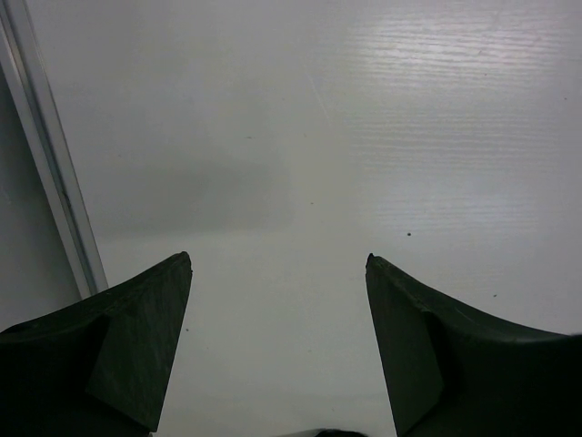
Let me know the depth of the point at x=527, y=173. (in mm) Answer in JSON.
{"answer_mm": 262}
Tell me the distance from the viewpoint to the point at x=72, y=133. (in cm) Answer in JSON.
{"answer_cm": 23.9}
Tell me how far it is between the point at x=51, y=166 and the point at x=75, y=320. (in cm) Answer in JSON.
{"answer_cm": 22.6}
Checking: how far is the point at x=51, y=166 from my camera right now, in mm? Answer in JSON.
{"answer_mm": 256}
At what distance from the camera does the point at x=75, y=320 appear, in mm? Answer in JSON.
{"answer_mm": 79}
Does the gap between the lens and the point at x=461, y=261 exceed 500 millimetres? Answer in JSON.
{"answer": false}
